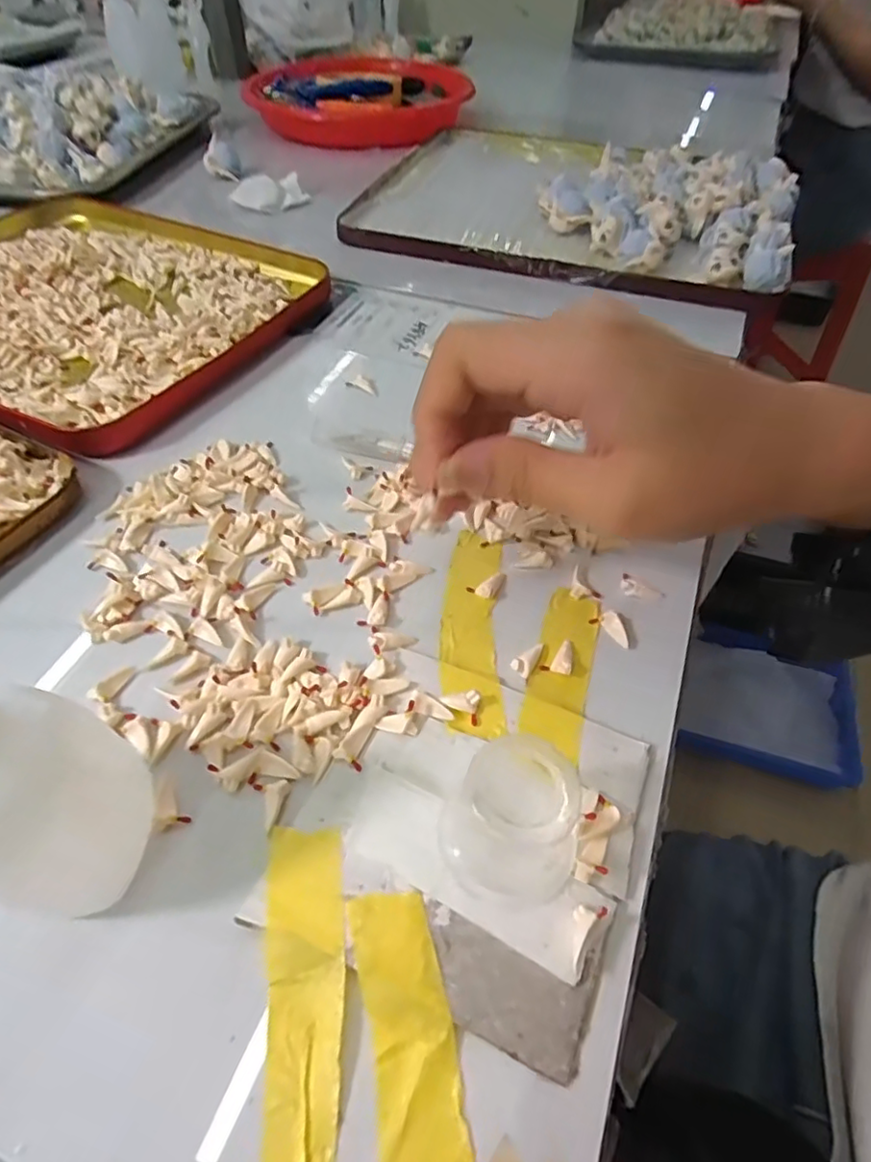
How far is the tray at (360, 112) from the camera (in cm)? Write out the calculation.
Edges: (242, 95), (474, 95)
True size ≈ 23.7 cm
Size in the image = 474 − 242 = 232 px
Focal length ≈ 610 px
Depth = focal length × true size / size in the image = 610 × 23.7 / 232 = 62.3 cm
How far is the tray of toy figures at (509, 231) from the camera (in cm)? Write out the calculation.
Edges: (341, 211), (784, 286)
True size ≈ 33.9 cm
Size in the image = √((784 − 341)² + (286 − 211)²) = 449 px
Depth = focal length × true size / size in the image = 610 × 33.9 / 449 = 46.1 cm
